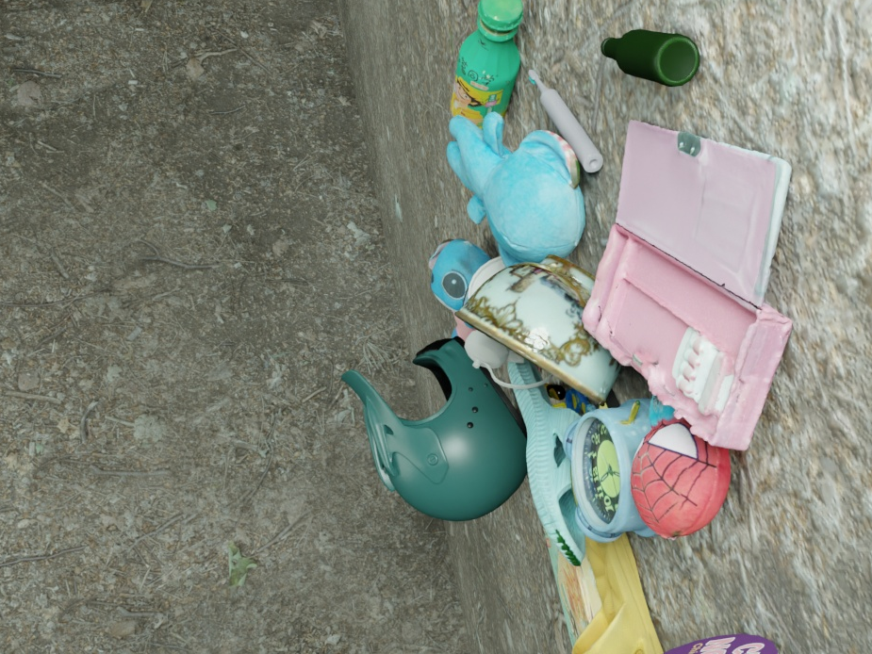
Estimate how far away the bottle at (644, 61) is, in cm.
59.9
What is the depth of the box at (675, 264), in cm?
59.2
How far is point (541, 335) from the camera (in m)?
0.733
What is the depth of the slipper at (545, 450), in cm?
91.3
